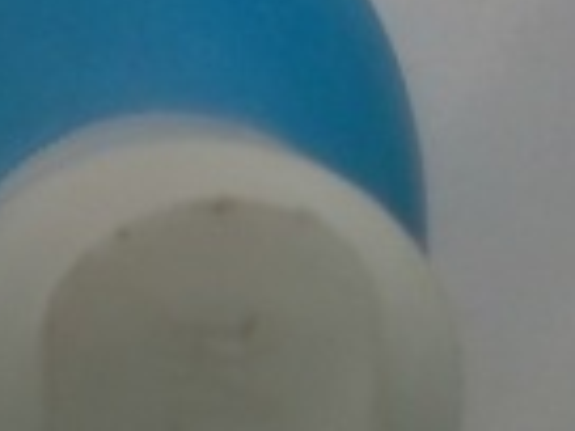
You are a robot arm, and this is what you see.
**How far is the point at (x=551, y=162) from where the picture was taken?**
Roughly 26.6 centimeters.

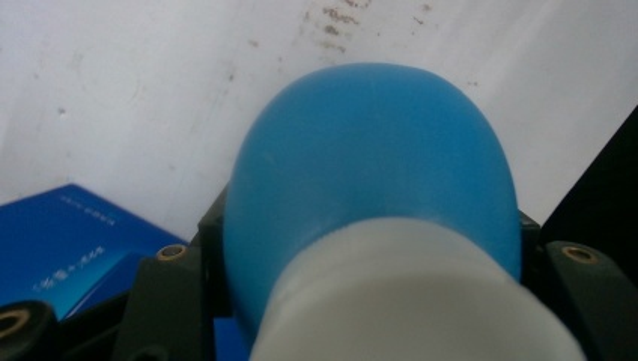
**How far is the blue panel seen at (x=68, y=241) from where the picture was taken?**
Roughly 23.0 centimeters.

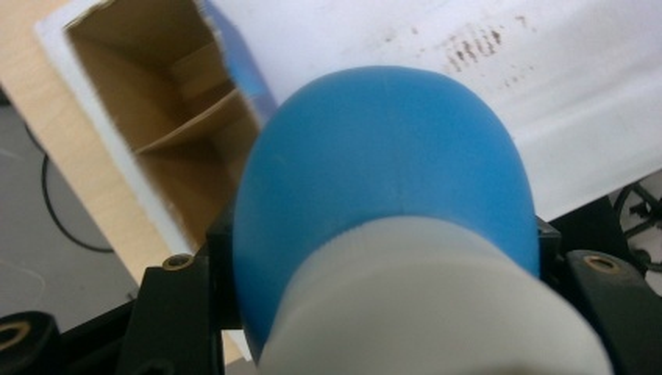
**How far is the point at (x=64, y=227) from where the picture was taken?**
Roughly 114.9 centimeters.

